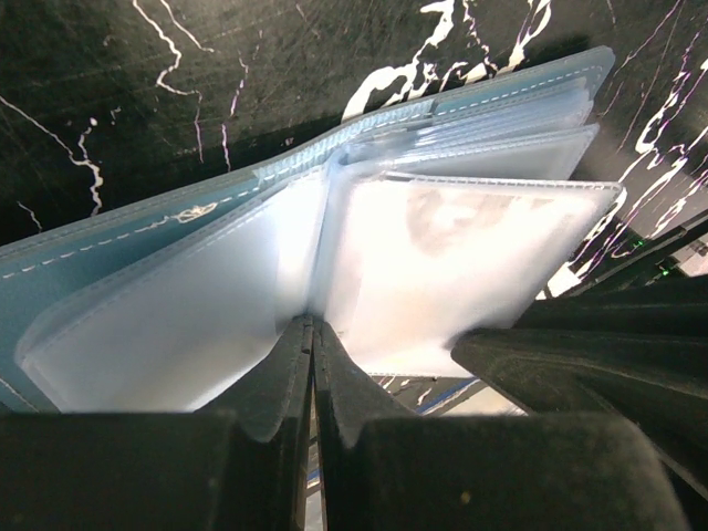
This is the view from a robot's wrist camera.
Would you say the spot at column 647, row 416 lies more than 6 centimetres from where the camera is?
Yes
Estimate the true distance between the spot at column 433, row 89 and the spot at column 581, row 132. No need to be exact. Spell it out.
Five centimetres
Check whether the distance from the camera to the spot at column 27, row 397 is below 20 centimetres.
Yes
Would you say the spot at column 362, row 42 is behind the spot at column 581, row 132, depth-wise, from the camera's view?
No
